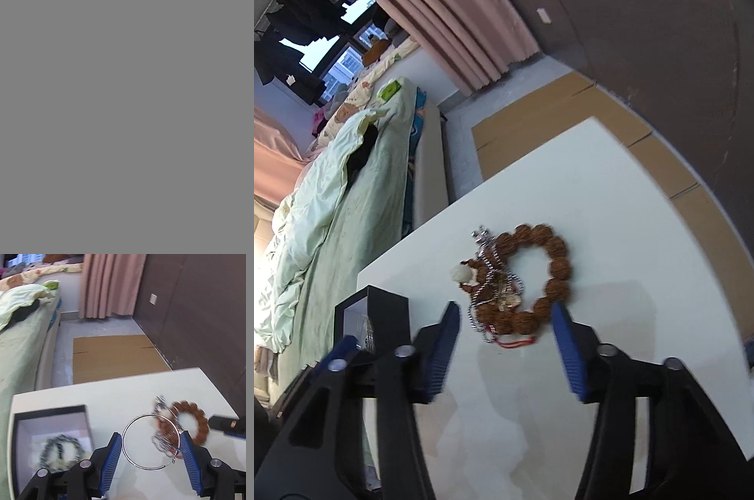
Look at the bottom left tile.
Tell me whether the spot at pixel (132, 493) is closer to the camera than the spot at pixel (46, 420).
Yes
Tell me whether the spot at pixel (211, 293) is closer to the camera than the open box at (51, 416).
No
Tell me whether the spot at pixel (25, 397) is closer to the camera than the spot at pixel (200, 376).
Yes
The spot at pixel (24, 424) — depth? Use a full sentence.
In this image, the depth of the spot at pixel (24, 424) is roughly 17.3 centimeters.
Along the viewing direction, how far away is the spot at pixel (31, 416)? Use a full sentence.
From where the picture was taken, the spot at pixel (31, 416) is about 17.2 centimeters away.
